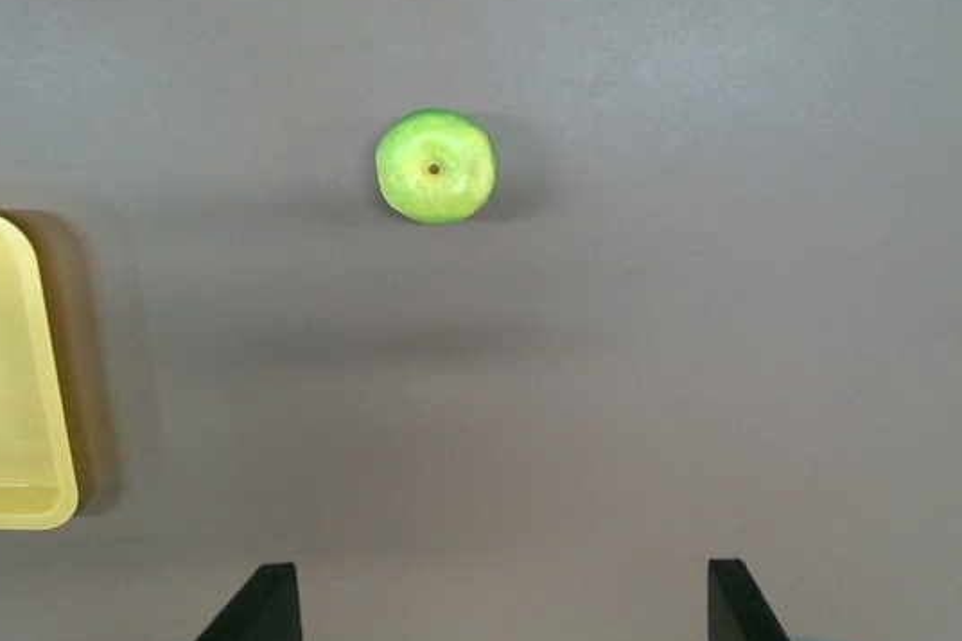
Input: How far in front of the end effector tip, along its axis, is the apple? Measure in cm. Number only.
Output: 30.8
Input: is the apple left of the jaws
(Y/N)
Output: Y
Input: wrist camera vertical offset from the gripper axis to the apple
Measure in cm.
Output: 13.0 up
